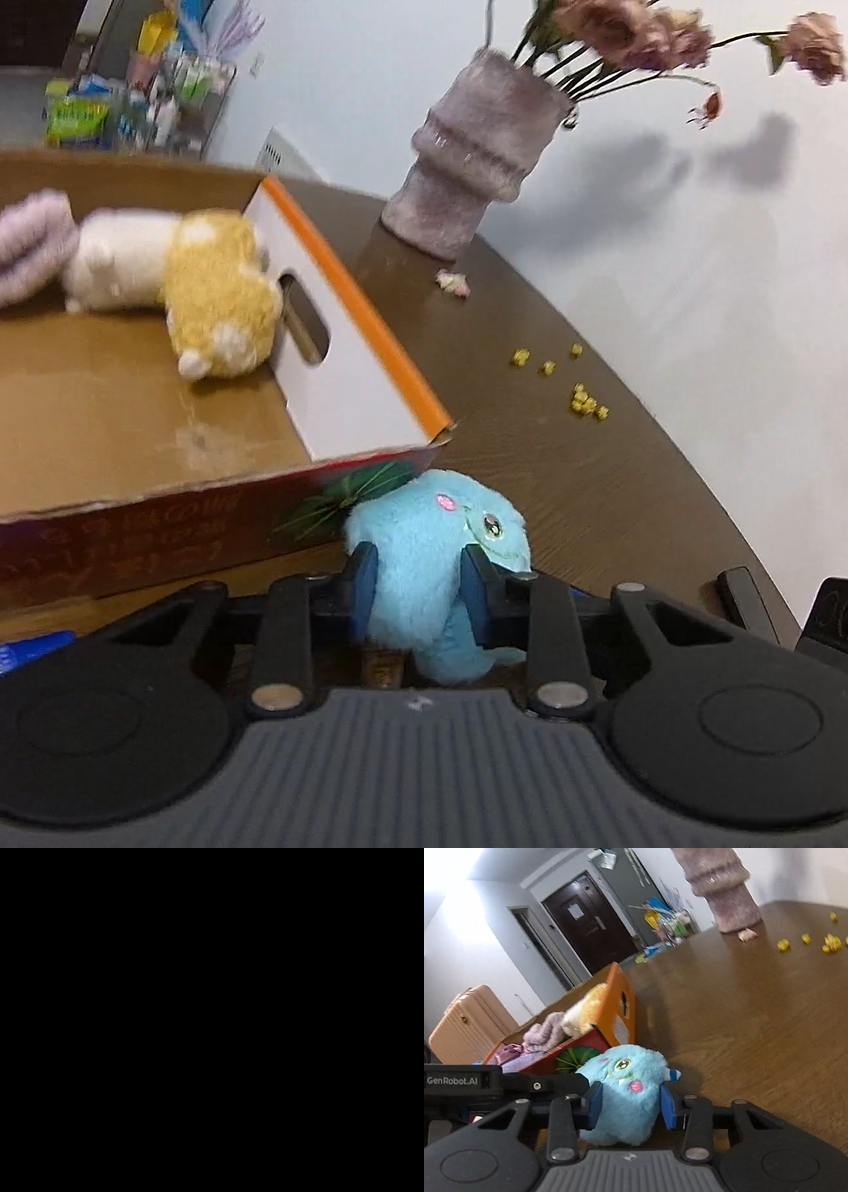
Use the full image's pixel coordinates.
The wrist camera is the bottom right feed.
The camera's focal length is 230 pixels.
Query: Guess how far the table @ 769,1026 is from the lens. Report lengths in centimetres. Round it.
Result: 18 centimetres
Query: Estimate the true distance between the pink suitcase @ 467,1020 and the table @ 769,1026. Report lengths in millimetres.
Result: 681 millimetres
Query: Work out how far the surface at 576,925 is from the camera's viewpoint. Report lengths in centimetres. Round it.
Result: 436 centimetres
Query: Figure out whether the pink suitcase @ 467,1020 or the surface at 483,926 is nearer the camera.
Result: the pink suitcase @ 467,1020
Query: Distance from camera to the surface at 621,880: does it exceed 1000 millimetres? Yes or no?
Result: yes
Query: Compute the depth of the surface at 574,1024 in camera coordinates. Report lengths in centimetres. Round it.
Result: 36 centimetres
